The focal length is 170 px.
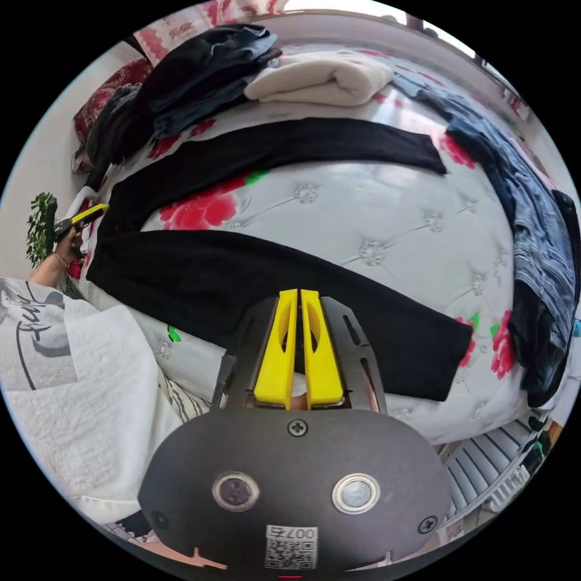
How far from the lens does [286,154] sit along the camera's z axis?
225 mm

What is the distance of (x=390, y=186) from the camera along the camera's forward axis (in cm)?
19.7

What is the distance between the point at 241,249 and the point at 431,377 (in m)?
0.32

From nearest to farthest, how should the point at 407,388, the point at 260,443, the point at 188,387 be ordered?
the point at 260,443 → the point at 407,388 → the point at 188,387

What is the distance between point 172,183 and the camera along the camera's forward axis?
265 millimetres

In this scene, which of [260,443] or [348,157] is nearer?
[260,443]

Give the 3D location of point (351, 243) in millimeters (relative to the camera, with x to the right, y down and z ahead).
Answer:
(76, -67, 203)

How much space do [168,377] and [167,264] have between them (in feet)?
0.67

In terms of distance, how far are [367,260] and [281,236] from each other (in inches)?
4.58

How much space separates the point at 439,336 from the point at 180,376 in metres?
0.41

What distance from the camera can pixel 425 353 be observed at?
177mm

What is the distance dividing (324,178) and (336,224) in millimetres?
81

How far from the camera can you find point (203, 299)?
0.23 meters

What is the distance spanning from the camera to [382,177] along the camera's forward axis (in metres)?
0.20

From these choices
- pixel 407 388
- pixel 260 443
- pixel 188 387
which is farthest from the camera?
pixel 188 387

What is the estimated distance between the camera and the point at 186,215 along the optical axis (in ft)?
0.83

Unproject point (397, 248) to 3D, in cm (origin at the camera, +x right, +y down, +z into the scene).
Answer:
(13.9, -6.3, 19.4)

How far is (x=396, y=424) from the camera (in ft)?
0.13

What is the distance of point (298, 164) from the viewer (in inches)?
8.73

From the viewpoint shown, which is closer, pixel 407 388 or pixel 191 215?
pixel 407 388

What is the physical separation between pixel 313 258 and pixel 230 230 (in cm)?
13.1

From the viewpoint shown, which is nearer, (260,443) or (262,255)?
(260,443)

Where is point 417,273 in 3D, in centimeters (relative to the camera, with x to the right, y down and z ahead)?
(16.8, -3.0, 18.8)
